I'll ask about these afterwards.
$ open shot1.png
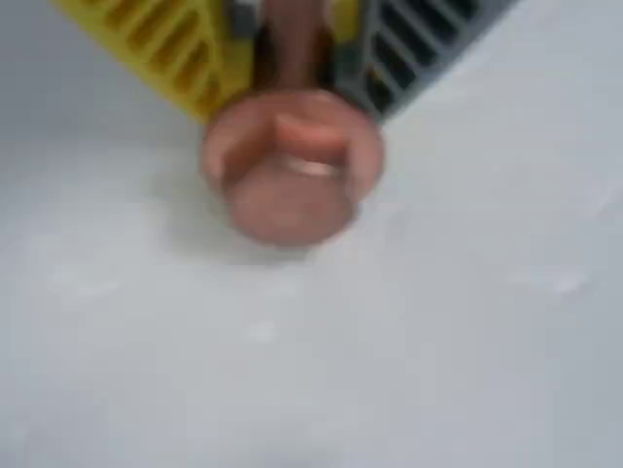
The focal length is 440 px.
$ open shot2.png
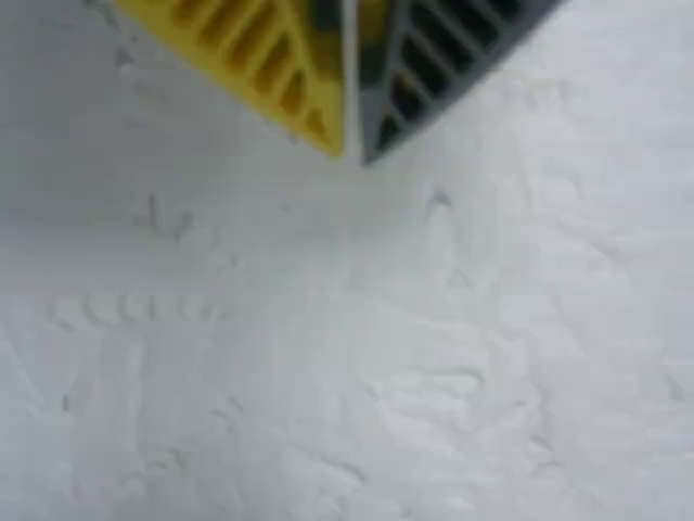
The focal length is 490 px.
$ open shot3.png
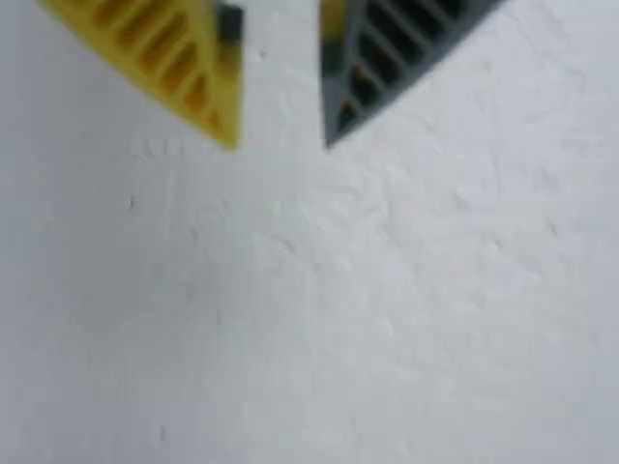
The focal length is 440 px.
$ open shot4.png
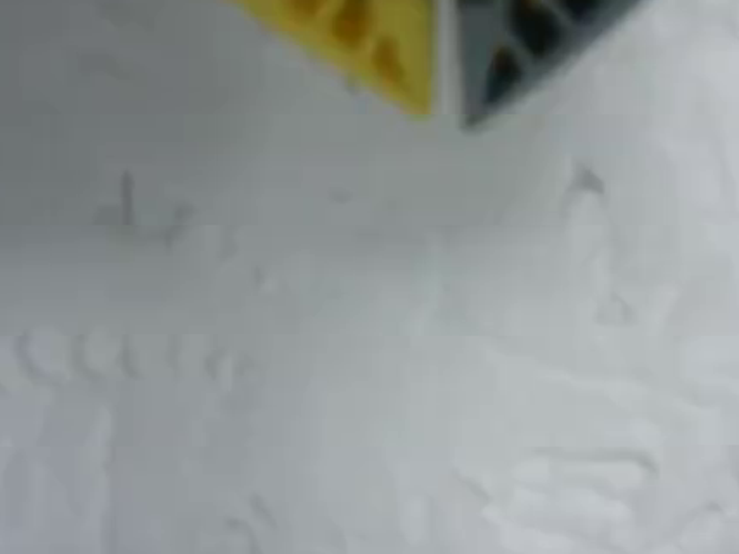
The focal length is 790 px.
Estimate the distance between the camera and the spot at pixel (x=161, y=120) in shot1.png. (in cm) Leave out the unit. 11.0
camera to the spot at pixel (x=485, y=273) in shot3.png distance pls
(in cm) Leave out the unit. 24.0
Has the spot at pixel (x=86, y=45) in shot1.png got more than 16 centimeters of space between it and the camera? No
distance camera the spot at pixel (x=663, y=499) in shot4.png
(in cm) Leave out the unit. 14.8
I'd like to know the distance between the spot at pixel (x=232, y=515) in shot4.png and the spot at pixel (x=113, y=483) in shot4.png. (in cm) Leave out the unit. 2.5
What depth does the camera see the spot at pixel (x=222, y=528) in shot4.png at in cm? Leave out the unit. 15.6
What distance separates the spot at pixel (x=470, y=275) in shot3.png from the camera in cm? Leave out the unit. 24.0
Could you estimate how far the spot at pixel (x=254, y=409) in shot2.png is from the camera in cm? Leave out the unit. 15.2
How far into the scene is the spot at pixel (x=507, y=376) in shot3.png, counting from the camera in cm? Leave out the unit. 22.5
